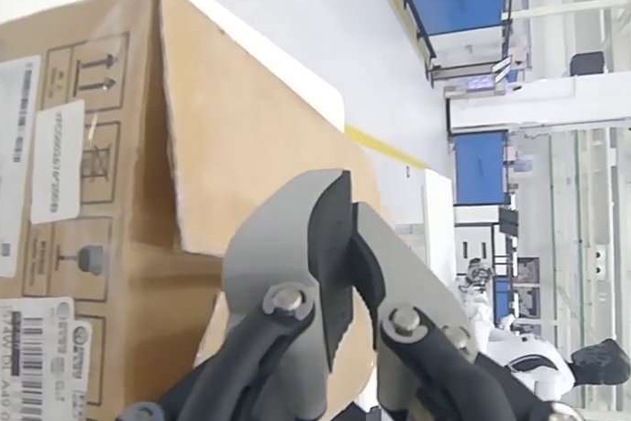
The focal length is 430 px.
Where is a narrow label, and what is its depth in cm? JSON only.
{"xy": [56, 180], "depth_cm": 17.8}
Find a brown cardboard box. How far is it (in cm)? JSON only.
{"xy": [193, 134], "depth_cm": 17.5}
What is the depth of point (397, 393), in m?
0.090
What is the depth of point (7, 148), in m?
0.191
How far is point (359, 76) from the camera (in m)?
3.062
